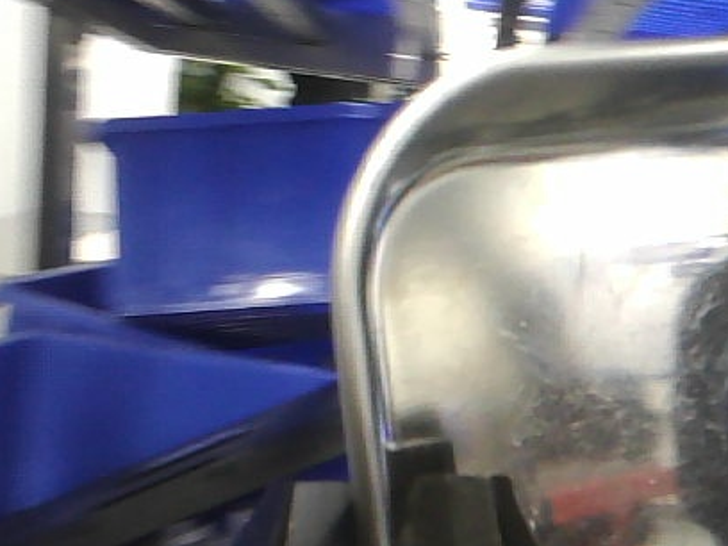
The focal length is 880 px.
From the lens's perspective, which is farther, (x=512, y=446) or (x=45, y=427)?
(x=45, y=427)

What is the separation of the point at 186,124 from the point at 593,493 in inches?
28.98

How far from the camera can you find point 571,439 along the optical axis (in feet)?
0.525

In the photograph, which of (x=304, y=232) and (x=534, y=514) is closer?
(x=534, y=514)

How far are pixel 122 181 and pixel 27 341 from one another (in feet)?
0.624

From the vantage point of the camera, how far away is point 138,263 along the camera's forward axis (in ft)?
2.851

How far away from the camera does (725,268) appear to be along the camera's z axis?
16.1 centimetres

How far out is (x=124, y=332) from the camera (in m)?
0.805

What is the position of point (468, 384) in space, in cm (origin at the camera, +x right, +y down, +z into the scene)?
(1.8, 1.9, 15.3)

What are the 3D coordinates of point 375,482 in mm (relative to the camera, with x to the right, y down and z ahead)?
(1, 27, 114)

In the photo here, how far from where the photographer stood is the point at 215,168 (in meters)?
0.850

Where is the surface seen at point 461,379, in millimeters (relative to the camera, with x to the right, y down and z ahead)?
(17, 19, 153)

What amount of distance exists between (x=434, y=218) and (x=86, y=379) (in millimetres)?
652

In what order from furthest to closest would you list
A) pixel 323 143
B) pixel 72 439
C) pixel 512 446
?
pixel 323 143 → pixel 72 439 → pixel 512 446

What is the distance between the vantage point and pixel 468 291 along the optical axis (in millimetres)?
153

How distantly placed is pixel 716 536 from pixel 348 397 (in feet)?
0.271

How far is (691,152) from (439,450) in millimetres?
72

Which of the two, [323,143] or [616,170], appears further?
[323,143]

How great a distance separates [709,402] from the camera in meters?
0.163

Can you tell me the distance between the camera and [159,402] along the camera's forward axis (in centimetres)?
73.0

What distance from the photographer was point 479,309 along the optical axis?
0.503 ft

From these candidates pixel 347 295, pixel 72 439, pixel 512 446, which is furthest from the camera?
pixel 72 439

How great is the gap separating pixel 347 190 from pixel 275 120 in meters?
0.094
